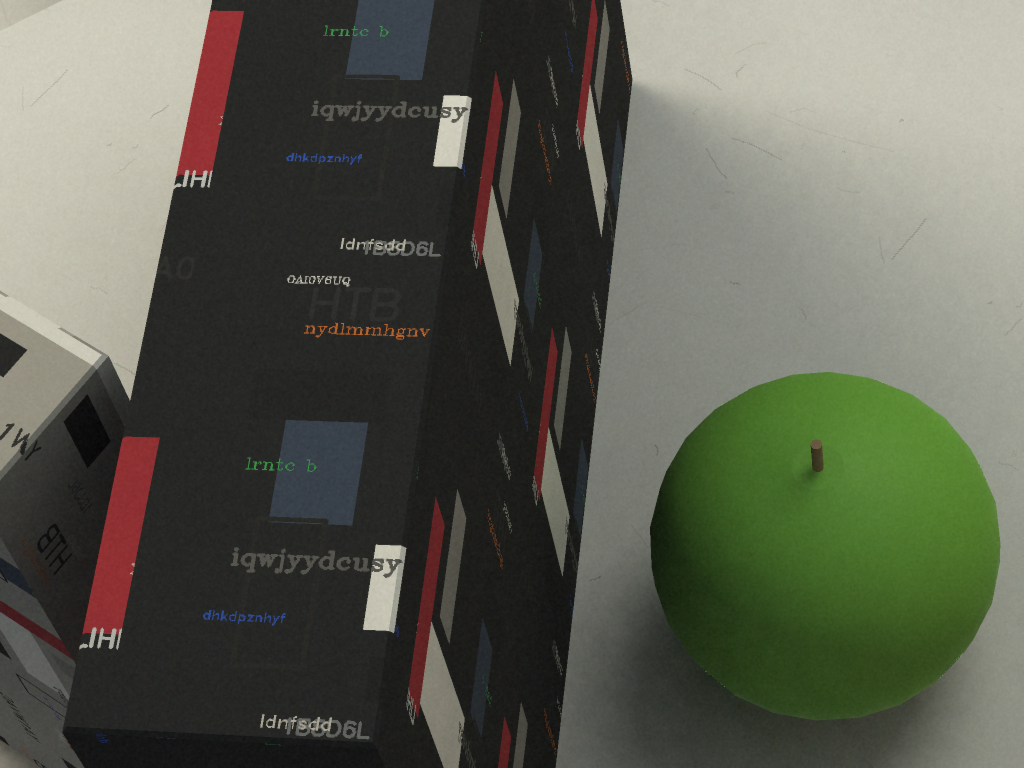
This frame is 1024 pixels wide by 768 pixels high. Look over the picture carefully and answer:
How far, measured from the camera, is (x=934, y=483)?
642 mm

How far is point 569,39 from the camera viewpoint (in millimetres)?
677

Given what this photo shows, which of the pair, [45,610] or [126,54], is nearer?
[45,610]

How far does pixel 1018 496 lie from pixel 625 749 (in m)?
0.12

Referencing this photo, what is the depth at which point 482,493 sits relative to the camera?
58.1 centimetres

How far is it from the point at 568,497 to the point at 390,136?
16.7 centimetres

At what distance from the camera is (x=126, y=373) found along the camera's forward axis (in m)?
0.77

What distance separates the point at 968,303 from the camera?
0.74m

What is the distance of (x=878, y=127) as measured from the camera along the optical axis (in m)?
0.78

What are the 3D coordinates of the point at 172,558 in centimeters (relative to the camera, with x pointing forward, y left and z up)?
(51.2, 6.0, -3.1)

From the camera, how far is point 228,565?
510 millimetres

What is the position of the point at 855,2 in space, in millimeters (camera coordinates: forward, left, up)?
(797, -94, 105)

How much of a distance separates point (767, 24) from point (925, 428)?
0.18 m

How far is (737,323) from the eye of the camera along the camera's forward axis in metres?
0.75

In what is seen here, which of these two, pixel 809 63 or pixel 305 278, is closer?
pixel 305 278

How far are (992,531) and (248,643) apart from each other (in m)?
0.22

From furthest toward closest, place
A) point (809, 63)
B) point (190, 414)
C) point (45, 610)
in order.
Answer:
point (809, 63) > point (45, 610) > point (190, 414)

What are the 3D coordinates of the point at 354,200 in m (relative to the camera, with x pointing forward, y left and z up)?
(0.547, 0.030, 0.035)

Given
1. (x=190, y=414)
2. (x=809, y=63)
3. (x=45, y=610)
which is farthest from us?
(x=809, y=63)

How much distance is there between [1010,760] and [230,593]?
0.24 meters

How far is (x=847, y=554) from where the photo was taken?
2.075 ft

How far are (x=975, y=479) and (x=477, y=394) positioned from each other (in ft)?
0.46
